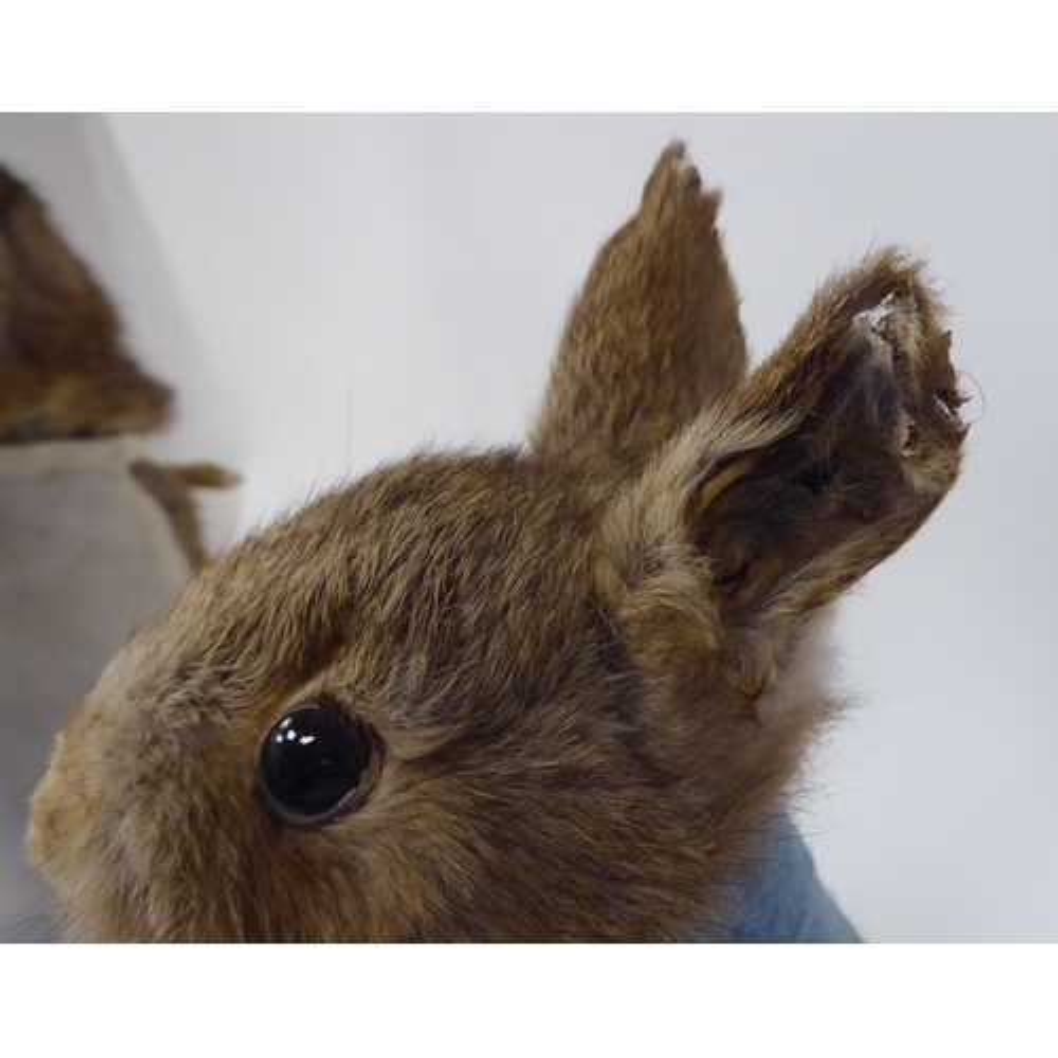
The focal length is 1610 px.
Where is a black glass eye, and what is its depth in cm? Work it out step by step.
Position in the image: (314, 760)
Edges: (276, 803), (348, 718)
Size in pixels = √((348 − 276)² + (803 − 718)²) = 111 px
True size ≈ 1.1 cm
Distance from the camera = focal length × true size ÷ size in pixels = 1610 × 1.1 ÷ 111 = 16.0 cm
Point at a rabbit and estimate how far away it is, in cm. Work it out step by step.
Position in the image: (523, 637)
Edges: (66, 936), (949, 339)
Size in pixels = √((949 − 66)² + (936 − 339)²) = 1066 px
True size ≈ 10.5 cm
Distance from the camera = focal length × true size ÷ size in pixels = 1610 × 10.5 ÷ 1066 = 15.9 cm
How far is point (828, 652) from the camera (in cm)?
16.5
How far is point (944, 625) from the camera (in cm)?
18.7
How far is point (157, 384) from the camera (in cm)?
19.7
